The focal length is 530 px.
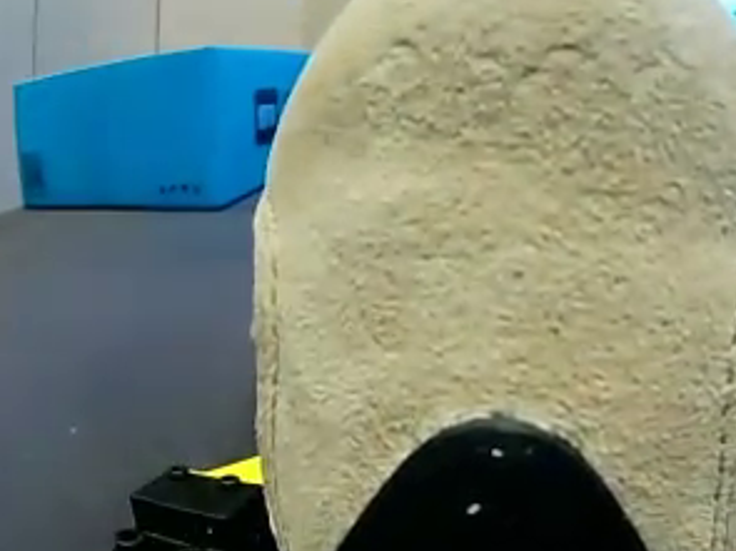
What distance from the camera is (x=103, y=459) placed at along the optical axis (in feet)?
0.509

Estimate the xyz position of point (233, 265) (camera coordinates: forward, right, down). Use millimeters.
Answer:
(323, -85, -5)

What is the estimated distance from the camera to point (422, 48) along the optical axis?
0.054 metres

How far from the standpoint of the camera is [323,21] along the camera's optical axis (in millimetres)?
2588

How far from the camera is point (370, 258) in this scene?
5.7 centimetres

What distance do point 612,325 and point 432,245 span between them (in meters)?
0.020

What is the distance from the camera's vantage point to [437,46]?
5.3 centimetres

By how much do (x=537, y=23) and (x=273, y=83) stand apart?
52.2 cm

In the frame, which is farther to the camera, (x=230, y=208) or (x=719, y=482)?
(x=230, y=208)

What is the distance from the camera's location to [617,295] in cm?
4.9

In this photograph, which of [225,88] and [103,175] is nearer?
[225,88]

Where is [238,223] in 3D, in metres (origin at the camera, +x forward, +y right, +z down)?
(0.414, -0.106, -0.040)

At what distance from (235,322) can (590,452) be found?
218 mm

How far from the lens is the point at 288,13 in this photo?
2.580 m

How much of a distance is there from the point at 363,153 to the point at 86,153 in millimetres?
526

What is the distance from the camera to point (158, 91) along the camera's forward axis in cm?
43.2

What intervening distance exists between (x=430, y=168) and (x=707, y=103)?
0.031 m

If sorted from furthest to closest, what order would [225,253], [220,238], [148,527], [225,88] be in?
1. [225,88]
2. [220,238]
3. [225,253]
4. [148,527]

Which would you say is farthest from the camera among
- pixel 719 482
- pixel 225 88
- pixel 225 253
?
pixel 225 88

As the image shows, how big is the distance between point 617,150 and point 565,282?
0.049ft

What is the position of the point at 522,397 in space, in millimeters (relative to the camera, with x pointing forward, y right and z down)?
(51, 15, 13)

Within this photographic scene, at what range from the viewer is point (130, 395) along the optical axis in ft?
0.630

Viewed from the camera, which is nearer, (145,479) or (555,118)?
(555,118)
